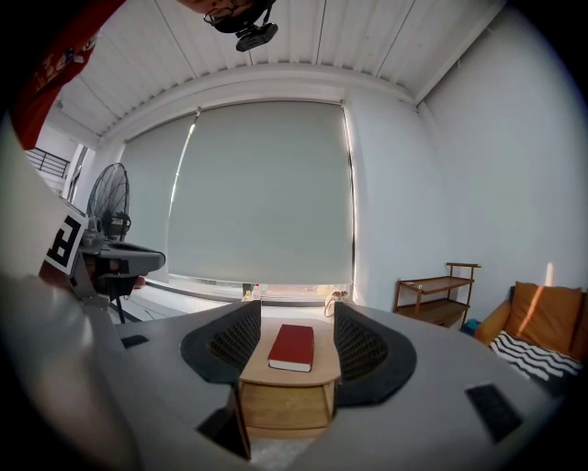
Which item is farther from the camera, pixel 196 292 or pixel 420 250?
pixel 196 292

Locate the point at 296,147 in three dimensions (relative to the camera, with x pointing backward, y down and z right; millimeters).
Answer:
(-1210, -804, 3)

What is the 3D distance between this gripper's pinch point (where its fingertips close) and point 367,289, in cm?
105.9

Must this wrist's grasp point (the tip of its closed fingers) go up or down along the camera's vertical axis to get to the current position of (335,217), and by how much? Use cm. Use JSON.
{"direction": "up", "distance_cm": 17.6}

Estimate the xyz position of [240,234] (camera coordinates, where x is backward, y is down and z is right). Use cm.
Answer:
(-112.1, 1.9, -46.8)

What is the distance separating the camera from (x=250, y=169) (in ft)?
3.85

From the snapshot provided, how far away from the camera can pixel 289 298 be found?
1.18 metres

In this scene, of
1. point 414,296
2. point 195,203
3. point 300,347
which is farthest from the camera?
point 195,203

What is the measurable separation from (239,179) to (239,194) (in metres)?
0.14

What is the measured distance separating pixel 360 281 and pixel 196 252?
1447mm

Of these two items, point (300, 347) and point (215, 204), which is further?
point (215, 204)

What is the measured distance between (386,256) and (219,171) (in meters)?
1.62

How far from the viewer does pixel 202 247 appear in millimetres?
1099

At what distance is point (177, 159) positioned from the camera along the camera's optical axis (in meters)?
1.17

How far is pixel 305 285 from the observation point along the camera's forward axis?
1111 mm

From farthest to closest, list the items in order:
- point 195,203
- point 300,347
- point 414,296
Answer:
point 195,203, point 414,296, point 300,347

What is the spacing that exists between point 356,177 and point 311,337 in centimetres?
124.6

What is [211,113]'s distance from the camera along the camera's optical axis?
123.4 cm

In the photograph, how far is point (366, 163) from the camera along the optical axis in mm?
1002

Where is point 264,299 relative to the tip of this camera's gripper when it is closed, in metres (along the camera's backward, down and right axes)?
(-1.056, 0.555, -0.279)

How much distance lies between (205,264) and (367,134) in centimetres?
186.8

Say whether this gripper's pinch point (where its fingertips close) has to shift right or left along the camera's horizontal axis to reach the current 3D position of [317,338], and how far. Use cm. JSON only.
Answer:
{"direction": "right", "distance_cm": 12.1}

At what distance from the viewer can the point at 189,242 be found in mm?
1098

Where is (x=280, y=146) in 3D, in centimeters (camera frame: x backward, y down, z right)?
(-120.6, -81.4, -14.6)

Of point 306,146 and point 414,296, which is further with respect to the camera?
point 306,146

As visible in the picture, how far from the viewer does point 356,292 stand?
1.07 m

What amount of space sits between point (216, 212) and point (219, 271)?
0.52 metres
